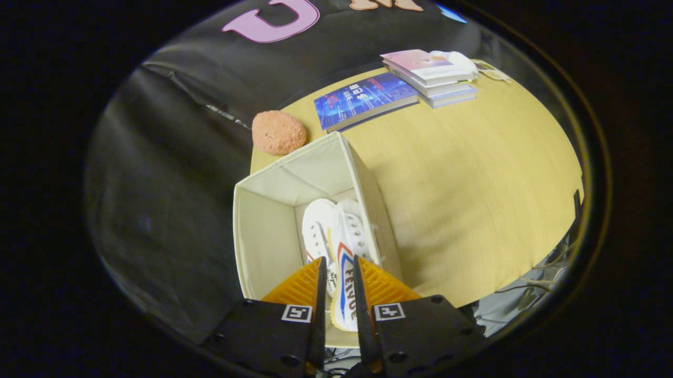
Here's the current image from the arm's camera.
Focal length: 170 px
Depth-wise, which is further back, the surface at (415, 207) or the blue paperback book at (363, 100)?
The blue paperback book at (363, 100)
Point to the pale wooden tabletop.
(472, 179)
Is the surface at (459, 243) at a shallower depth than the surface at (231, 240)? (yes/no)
Yes
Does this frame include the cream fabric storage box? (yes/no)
Yes
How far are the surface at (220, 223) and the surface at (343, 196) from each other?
463 millimetres
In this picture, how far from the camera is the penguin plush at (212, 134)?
Not in this picture
